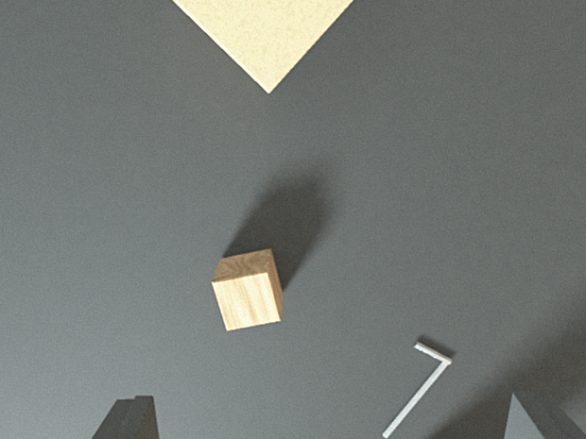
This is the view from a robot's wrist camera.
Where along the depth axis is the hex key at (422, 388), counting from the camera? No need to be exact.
26 cm.
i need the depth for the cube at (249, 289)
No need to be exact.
21 cm.
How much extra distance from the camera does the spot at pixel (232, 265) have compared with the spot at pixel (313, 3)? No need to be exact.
7 cm.
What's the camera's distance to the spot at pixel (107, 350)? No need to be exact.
26 cm.
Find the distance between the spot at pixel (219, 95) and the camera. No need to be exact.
21 cm.
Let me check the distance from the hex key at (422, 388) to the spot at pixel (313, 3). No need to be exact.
22 cm.
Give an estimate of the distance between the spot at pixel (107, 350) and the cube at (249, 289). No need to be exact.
11 cm.
